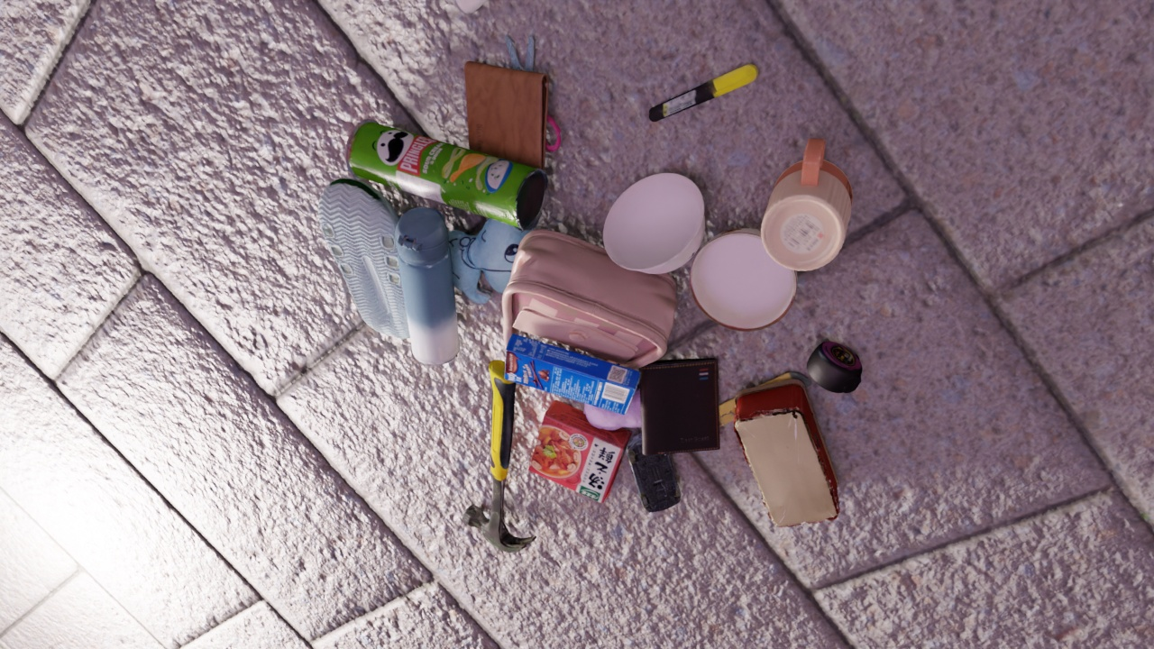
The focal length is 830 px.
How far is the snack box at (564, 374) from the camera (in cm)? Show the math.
Edges: (506, 355), (634, 393)
Physical size across the view ≈ 16.0 cm
Size in pixels = √((634 − 506)² + (393 − 355)²) = 134 px
Distance = focal length × physical size / size in pixels = 830 × 16.0 / 134 = 99.1 cm
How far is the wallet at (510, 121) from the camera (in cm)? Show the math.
Edges: (506, 67), (506, 159)
Physical size across the view ≈ 10.2 cm
Size in pixels = 159 − 67 = 92 px
Distance = focal length × physical size / size in pixels = 830 × 10.2 / 92 = 92.0 cm
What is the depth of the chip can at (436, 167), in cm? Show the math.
Edges: (348, 147), (543, 203)
Physical size across the view ≈ 23.1 cm
Size in pixels = √((543 − 348)² + (203 − 147)²) = 203 px
Distance = focal length × physical size / size in pixels = 830 × 23.1 / 203 = 94.4 cm
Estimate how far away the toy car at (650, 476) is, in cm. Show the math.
Edges: (637, 430), (662, 510)
Physical size across the view ≈ 10.9 cm
Size in pixels = √((662 − 637)² + (510 − 430)²) = 84 px
Distance = focal length × physical size / size in pixels = 830 × 10.9 / 84 = 107.7 cm
